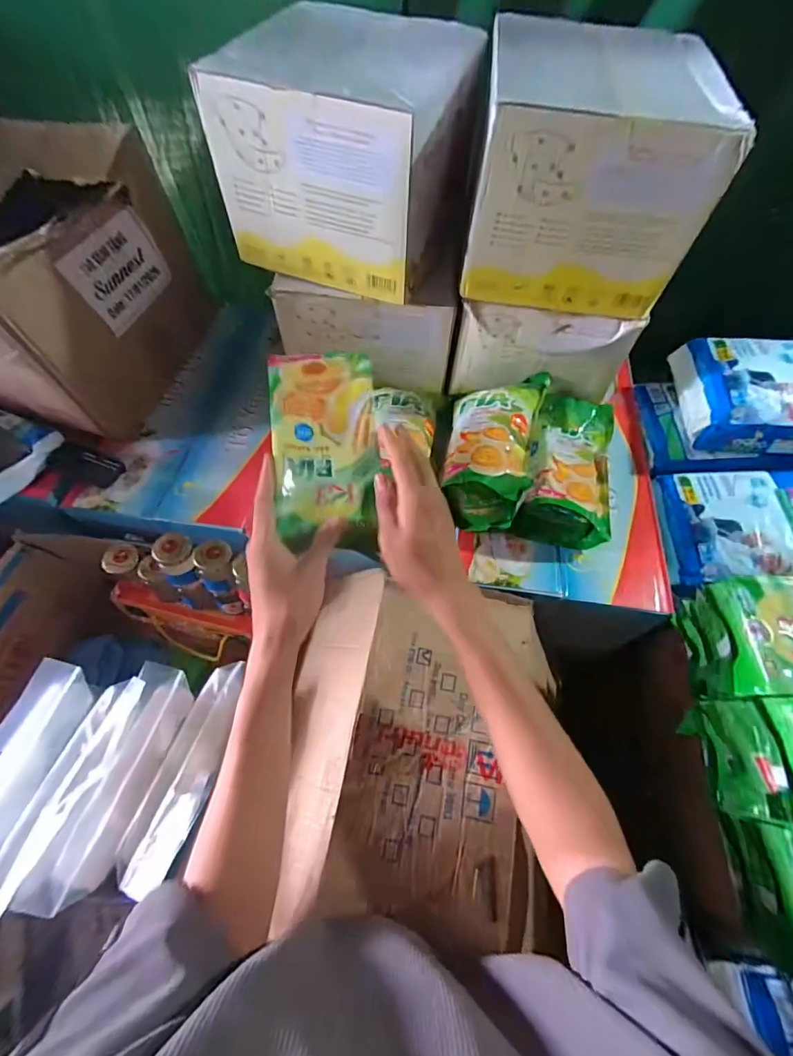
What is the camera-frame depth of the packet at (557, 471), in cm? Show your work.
Edge pixels: (592, 402), (556, 547)
Physical size parallel to the image plane ≈ 21.4 cm
Size in the image = √((592 - 556)² + (547 - 402)²) = 149 px
Focal length ≈ 440 px
Distance = focal length × physical size / size in the image = 440 × 21.4 / 149 = 63.2 cm
